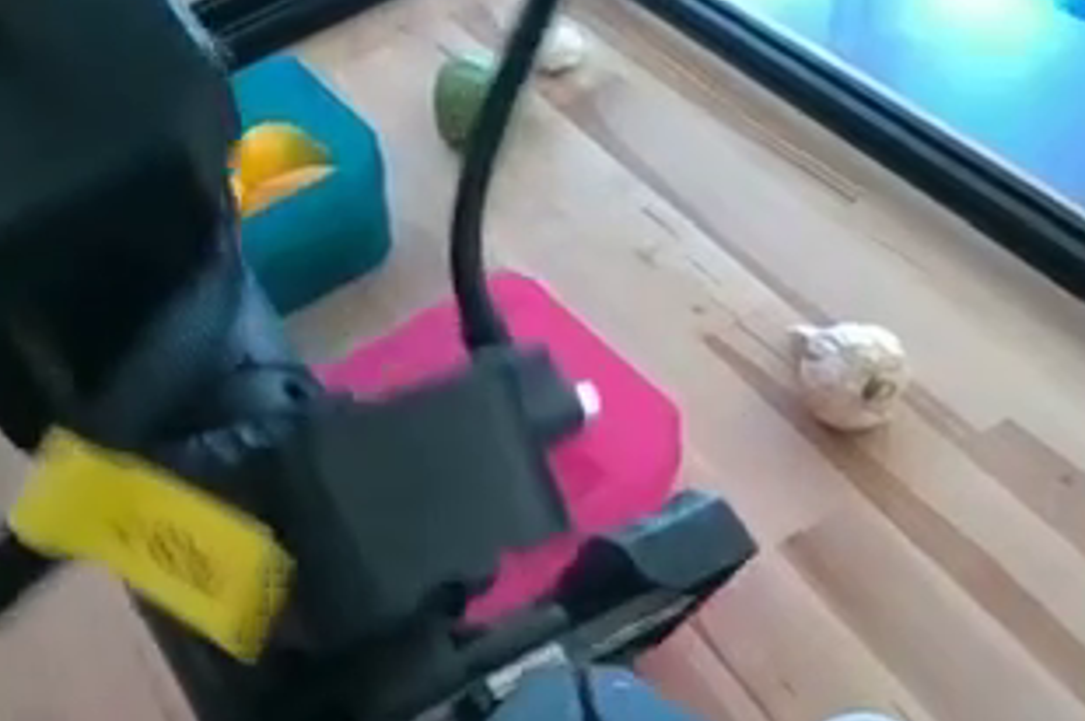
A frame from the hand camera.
(1) Planning a pinch grasp: is the white garlic bulb at (852, 362) narrower than the 0.07 metres finger gap?
Solution: Yes
